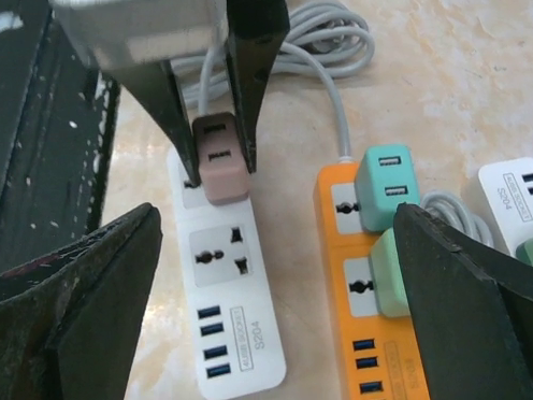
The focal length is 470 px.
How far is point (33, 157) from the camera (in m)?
0.33
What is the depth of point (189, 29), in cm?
12.1
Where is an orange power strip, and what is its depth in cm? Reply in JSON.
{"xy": [380, 370], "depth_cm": 25.2}
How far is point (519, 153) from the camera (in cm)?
35.2
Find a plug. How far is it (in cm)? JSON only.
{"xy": [384, 180], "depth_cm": 25.3}
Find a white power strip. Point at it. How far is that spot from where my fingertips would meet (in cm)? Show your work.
Where the fingertips would meet: pixel (279, 218), depth ≈ 14.9 cm
White power strip: pixel (222, 268), depth ≈ 27.3 cm
Ahead = object depth - fingertip depth = 27.3 - 14.9 = 12.4 cm
Right of the fingertips ≈ -3.6 cm
Down from the fingertips ≈ 4.7 cm
Total distance = √(ahead² + right² + down²) = √(12.4² + (-3.6)² + 4.7²) = 13.7 cm
